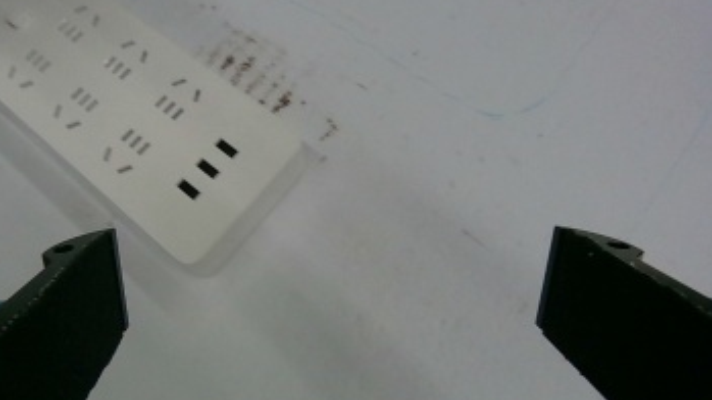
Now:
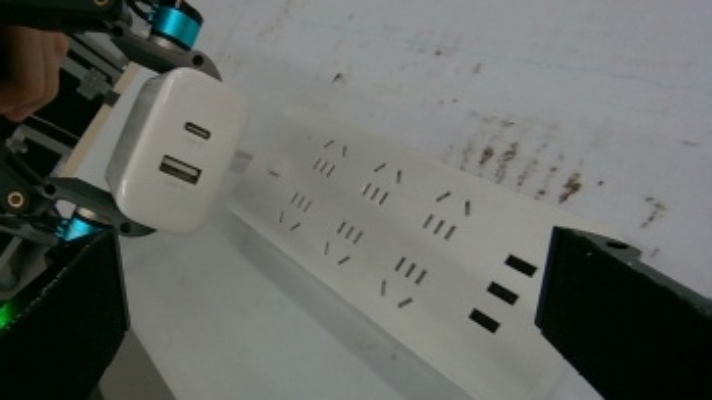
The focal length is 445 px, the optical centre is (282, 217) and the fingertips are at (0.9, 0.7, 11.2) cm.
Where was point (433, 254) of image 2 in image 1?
[159, 130]
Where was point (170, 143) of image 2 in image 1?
out of view
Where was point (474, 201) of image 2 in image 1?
[204, 91]
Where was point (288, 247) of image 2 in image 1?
[14, 104]
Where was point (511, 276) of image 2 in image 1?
[217, 156]
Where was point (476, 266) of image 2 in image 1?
[192, 145]
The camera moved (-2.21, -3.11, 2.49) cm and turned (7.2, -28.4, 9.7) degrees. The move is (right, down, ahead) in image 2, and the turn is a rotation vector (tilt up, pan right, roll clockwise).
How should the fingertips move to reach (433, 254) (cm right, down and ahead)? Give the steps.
Match in image 1: (159, 130)
Lens distortion: small
With the camera's turn undone = (159, 130) rotated by (-7.2, 28.4, -9.7) degrees = (376, 191)
Disparity in y = 191 - 254 = -63 px
Pixels from centre = 191 - 217 = -26 px
Depth = (focal length * move down - pixels from centre * move ahead) / disparity = (445 * (-3.11) - (-26) * 2.49) / (-63) = (-1383.95 - (-64.74)) / (-63) = -1319.21 / (-63) = 20.9 cm
Right of the camera = (x - centre x) * depth / focal length = (433 - 282) * 20.9 / 445 = 7.1 cm
Down from the camera = (y - centre y) * depth / focal length = (254 - 217) * 20.9 / 445 = 1.7 cm
Offset = (right, down, depth) - fingertips = (7.1, 1.7, 20.9) - (0.9, 0.7, 11.2) = (6.2, 1.0, 9.7) cm
Would closing now pinch that exact spot? no
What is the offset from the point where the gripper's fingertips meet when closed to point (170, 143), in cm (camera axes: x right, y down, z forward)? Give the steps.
Match in image 1: out of view, so can't triangulate
Depth ~ 13.9 cm
Right of the camera = (x - centre x) * depth / focal length = (170 - 282) * 13.9 / 445 = -3.5 cm
Down from the camera = (y - centre y) * depth / focal length = (143 - 217) * 13.9 / 445 = -2.3 cm
Offset = (right, down, depth) - fingertips = (-3.5, -2.3, 13.9) - (0.9, 0.7, 11.2) = (-4.4, -3.0, 2.7) cm
Would closing now pinch that exact spot? no
